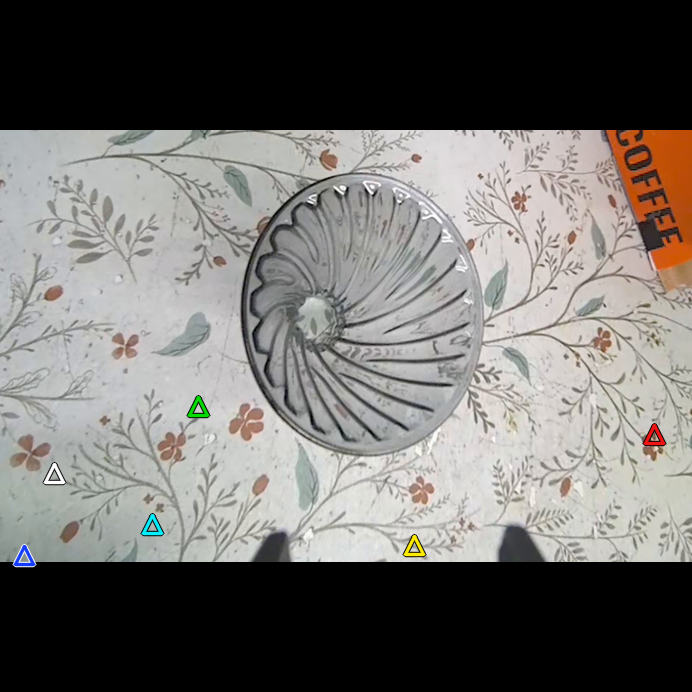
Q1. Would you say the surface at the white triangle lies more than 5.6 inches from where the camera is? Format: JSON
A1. {"result": true}

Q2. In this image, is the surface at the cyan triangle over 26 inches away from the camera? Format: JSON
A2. {"result": false}

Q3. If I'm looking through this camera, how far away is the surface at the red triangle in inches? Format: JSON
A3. {"result_in": 16.6}

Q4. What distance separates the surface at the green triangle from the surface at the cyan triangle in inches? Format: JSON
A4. {"result_in": 2.0}

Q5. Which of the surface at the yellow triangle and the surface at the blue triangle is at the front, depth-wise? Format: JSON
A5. {"result": "surface at the blue triangle"}

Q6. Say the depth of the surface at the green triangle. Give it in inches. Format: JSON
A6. {"result_in": 12.3}

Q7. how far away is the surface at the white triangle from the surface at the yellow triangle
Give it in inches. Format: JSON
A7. {"result_in": 7.2}

